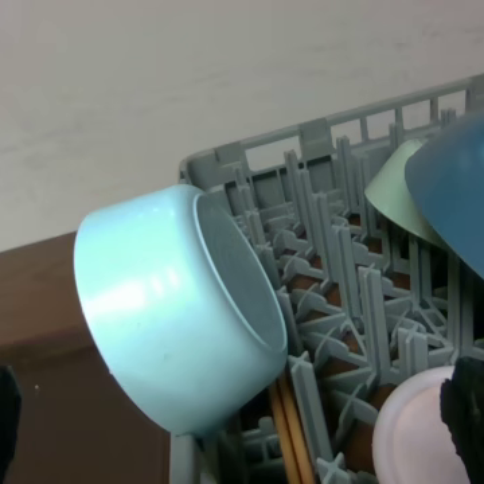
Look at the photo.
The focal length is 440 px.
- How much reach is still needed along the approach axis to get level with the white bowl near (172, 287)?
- 0.069 m.
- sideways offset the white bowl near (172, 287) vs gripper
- Left 0.019 m.
